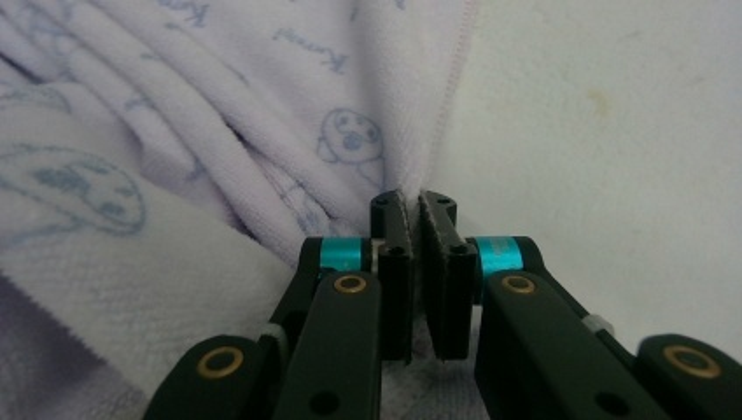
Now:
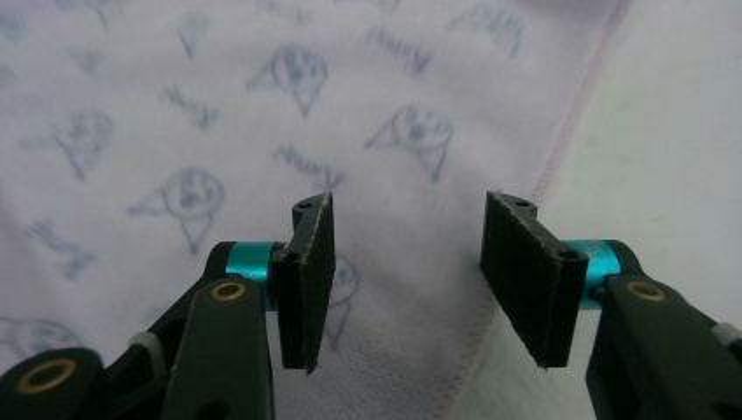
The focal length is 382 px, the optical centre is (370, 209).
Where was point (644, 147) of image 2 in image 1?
out of view
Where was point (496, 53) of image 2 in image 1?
out of view
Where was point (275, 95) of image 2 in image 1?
out of view
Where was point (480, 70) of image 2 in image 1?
out of view
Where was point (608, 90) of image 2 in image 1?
out of view
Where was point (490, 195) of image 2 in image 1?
on the gripper
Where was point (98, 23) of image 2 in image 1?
out of view
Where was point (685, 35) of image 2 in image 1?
out of view
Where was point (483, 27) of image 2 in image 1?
out of view
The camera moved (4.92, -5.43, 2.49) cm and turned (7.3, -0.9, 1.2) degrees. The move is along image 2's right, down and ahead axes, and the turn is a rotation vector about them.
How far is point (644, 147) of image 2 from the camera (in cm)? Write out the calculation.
Match in image 1: out of view, so can't triangulate
Depth: about 12.9 cm
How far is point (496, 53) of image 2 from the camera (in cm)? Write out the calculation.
Match in image 1: out of view, so can't triangulate
Depth: about 14.9 cm
